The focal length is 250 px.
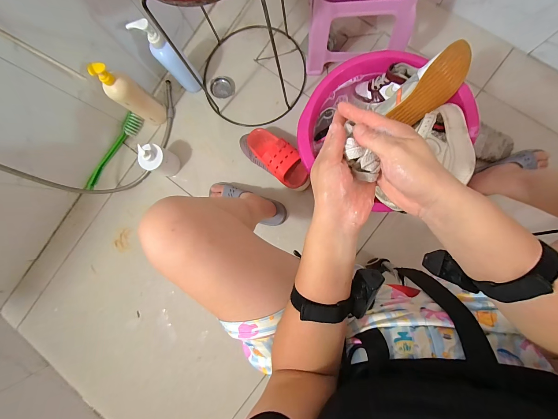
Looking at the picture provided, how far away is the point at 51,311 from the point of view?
89.9cm

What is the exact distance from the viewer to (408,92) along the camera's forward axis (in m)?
0.59

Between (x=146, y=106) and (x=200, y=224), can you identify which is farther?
(x=146, y=106)

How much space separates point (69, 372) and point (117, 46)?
108.5cm

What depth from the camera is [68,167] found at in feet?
2.69

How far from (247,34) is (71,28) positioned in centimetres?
50.0

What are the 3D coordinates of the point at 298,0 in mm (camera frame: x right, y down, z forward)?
(66, -700, 838)

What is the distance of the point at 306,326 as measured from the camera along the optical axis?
309 millimetres

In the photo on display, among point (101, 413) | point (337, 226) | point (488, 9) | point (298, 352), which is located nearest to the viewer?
point (337, 226)

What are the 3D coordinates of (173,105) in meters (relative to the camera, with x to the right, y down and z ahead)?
(-0.374, -0.368, 0.887)

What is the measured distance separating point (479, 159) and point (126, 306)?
1217 millimetres

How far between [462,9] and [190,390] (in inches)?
56.23

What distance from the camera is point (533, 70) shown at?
0.75 m

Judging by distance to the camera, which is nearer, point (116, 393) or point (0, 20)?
point (0, 20)

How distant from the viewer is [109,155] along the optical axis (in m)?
0.89

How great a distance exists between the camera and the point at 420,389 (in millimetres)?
245

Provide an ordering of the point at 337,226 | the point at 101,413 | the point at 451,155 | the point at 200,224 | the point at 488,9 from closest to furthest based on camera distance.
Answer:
the point at 337,226
the point at 200,224
the point at 451,155
the point at 488,9
the point at 101,413

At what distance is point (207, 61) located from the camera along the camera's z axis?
2.885 ft

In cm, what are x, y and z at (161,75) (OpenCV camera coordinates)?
(-41.6, -47.7, 89.0)

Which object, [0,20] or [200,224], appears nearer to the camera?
[200,224]

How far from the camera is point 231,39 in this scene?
0.88 m

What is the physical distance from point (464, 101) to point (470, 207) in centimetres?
49.8

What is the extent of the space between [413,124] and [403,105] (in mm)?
60
